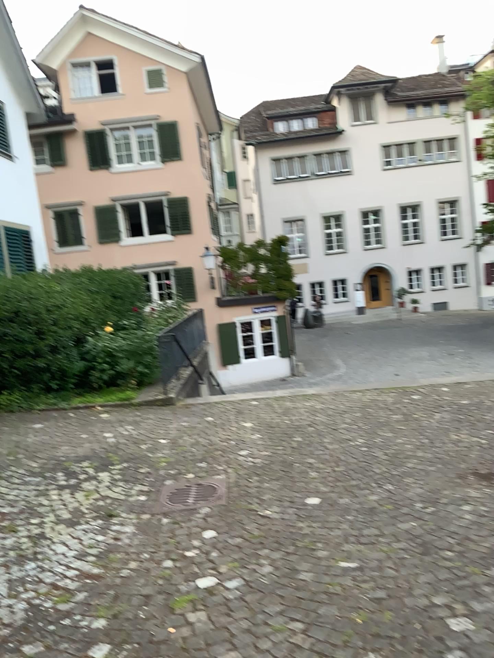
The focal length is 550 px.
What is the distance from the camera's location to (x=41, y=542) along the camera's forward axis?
380cm

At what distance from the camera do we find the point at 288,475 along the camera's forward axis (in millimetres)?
4680

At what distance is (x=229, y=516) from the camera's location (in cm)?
398

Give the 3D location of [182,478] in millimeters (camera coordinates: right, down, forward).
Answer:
(-589, 1364, 4934)

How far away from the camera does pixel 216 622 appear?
269 centimetres

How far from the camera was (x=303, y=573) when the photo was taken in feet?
10.1

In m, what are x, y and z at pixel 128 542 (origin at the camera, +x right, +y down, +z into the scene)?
(-0.81, 1.46, 3.70)

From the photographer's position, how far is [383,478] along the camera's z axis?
441 centimetres

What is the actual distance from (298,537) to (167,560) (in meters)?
0.84

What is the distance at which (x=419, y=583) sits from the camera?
284cm

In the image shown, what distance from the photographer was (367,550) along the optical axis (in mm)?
3252

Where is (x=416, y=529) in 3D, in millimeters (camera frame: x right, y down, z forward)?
(1070, 1285, 3467)

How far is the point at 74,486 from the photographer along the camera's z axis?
4.94 m

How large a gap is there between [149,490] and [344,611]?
2414 mm
